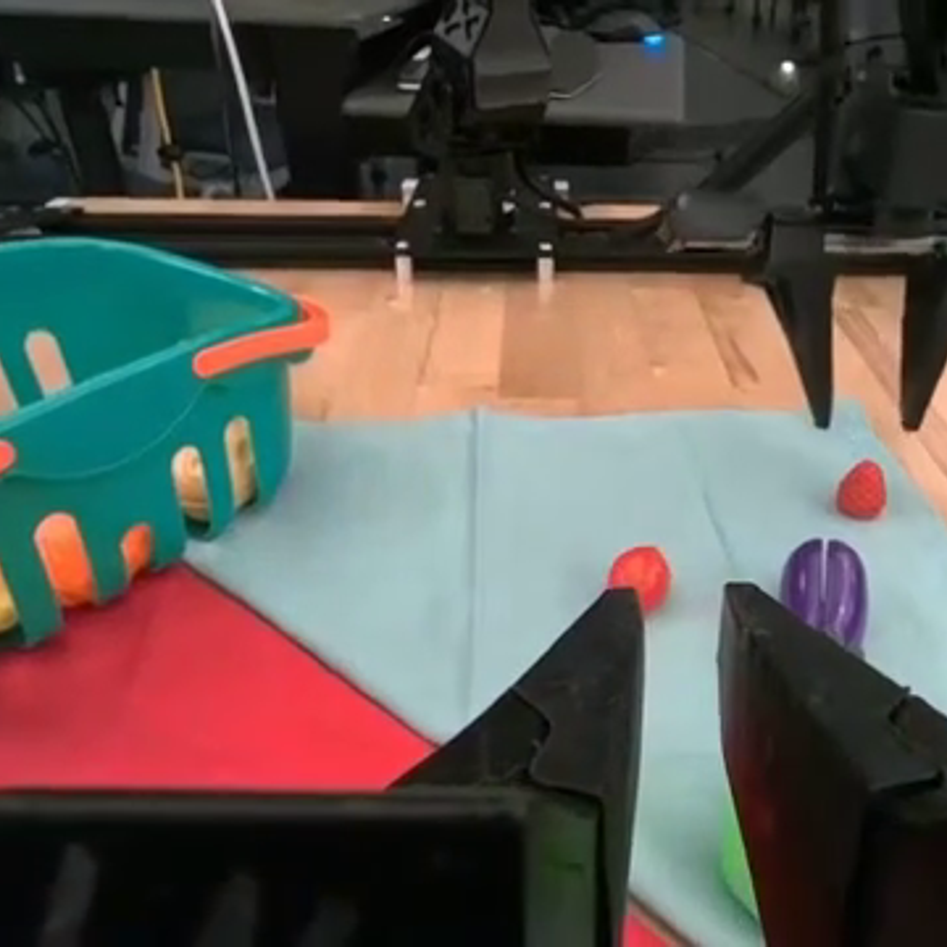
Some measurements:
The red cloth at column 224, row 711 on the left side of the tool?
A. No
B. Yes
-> B. Yes
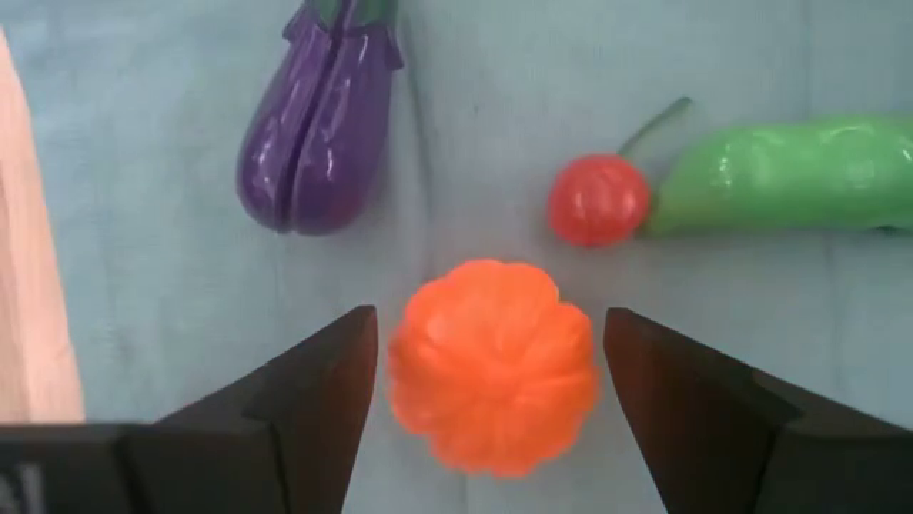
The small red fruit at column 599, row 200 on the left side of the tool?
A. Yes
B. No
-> B. No
